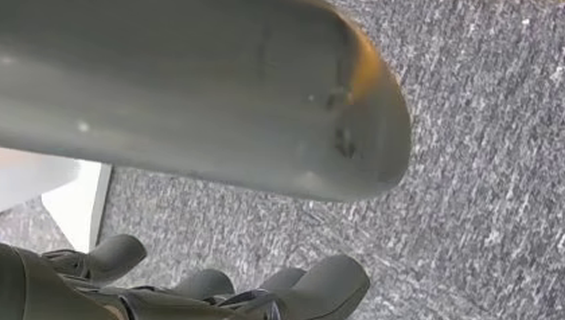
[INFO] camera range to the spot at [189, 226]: 37.6 inches
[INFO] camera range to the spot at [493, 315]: 24.9 inches
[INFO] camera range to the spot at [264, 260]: 33.3 inches
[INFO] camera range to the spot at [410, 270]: 27.2 inches
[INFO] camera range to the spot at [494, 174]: 24.3 inches
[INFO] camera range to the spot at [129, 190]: 41.9 inches
